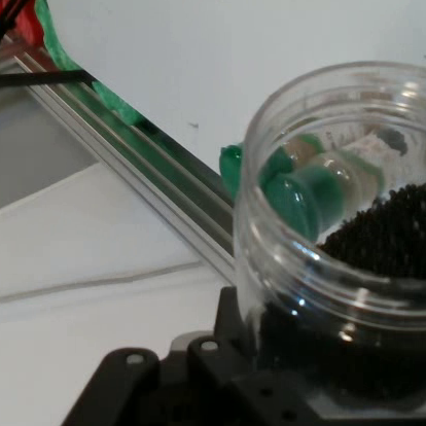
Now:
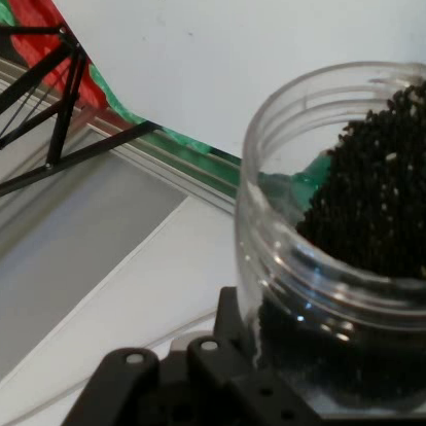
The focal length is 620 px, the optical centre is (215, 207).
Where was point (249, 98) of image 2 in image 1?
[199, 76]
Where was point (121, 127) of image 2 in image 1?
[48, 69]
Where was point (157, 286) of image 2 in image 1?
[39, 241]
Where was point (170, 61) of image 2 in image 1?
[129, 13]
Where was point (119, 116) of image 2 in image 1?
[51, 59]
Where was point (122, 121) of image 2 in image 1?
[52, 65]
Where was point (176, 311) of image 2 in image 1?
[51, 271]
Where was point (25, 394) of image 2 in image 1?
out of view
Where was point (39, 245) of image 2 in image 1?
out of view
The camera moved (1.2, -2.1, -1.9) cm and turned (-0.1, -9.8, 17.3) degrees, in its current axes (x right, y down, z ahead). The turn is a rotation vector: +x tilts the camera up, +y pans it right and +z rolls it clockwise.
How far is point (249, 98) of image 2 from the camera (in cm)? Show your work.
Same point in image 1: (199, 76)
Lens distortion: small
Corrected for the turn = (199, 76) rotated by (0.1, 9.8, -17.3) degrees = (265, 69)
Shift in y = 69 - 98 = -29 px
Pixels from centre = 69 - 207 = -138 px
Depth = (focal length * move down - pixels from centre * move ahead) / shift = (620 * (-2.1) - (-138) * (-1.9)) / (-29) = (-1302 - 262.2) / (-29) = -1564.2 / (-29) = 53.9 cm
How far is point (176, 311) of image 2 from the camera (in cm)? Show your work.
Same point in image 1: (51, 271)
Lens distortion: small
Corrected for the turn = (51, 271) rotated by (0.1, 9.8, -17.3) degrees = (184, 297)
Shift in y = 297 - 311 = -14 px
Pixels from centre = 297 - 207 = 90 px
Depth = (focal length * move down - pixels from centre * move ahead) / shift = (620 * (-2.1) - 90 * (-1.9)) / (-14) = (-1302 - (-171)) / (-14) = -1131 / (-14) = 80.8 cm
